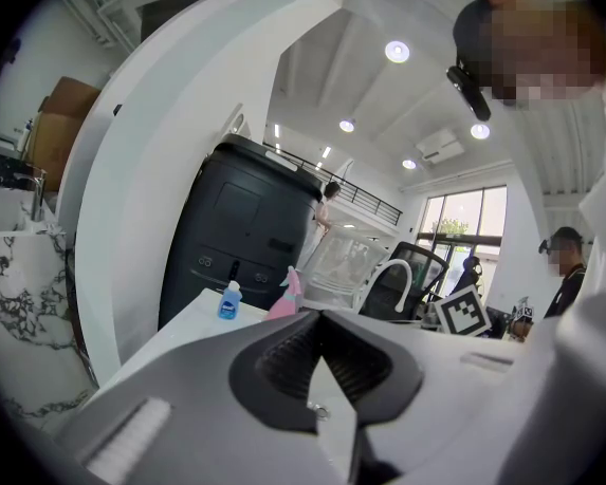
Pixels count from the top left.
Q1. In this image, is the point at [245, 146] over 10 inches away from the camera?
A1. yes

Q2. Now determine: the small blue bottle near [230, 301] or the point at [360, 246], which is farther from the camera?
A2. the point at [360, 246]

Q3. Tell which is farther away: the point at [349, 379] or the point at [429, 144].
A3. the point at [429, 144]

